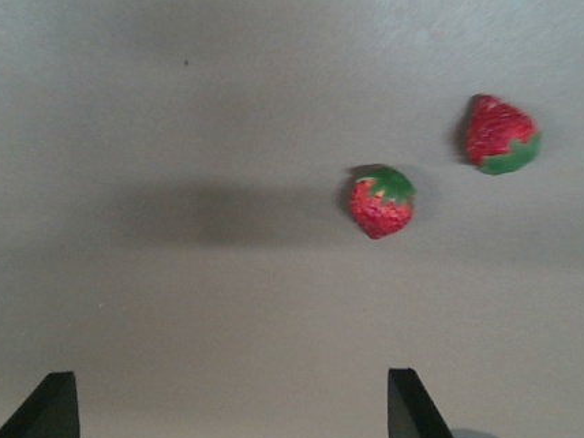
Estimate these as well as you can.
In the tool frame, the strawberry near (502, 139) is offset from the fingertips by 0.117 m right, 0.072 m up and 0.080 m forward.
